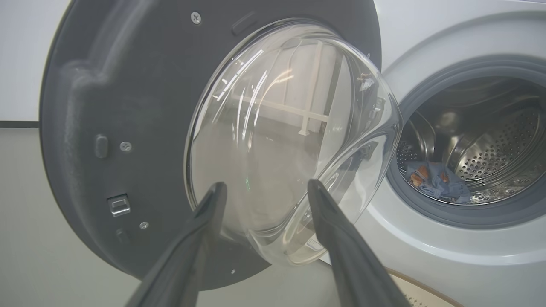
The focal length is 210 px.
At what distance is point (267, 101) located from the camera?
185mm

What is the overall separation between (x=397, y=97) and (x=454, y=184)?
0.35 metres

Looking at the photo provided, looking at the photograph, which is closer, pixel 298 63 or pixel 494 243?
pixel 298 63

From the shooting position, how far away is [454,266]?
45.4 cm

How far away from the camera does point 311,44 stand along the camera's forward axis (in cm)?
19.7

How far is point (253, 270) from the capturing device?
342 millimetres

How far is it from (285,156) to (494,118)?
29.90 inches

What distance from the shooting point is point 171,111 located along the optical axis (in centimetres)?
15.1

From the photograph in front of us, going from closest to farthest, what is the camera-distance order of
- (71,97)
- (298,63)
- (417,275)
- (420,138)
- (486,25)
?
(71,97)
(298,63)
(486,25)
(417,275)
(420,138)

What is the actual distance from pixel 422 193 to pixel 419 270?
0.19 m

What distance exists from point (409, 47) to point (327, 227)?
0.43m

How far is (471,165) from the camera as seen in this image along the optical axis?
64.7 cm

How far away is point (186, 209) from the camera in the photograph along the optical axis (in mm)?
194

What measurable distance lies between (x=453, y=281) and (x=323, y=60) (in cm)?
58.8

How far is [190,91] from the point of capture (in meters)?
0.15

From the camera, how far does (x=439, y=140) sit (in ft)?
2.23

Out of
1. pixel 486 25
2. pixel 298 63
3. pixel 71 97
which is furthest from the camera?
pixel 486 25

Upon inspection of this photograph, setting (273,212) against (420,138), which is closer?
(273,212)

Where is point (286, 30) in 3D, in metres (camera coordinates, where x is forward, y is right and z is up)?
(0.188, 0.012, 0.121)

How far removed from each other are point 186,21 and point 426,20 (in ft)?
1.33

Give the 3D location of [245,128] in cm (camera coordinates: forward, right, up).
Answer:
(18.1, -2.5, 3.1)

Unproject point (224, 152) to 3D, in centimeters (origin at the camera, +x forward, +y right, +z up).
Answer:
(18.3, -4.3, 1.0)

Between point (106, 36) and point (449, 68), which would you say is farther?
point (449, 68)
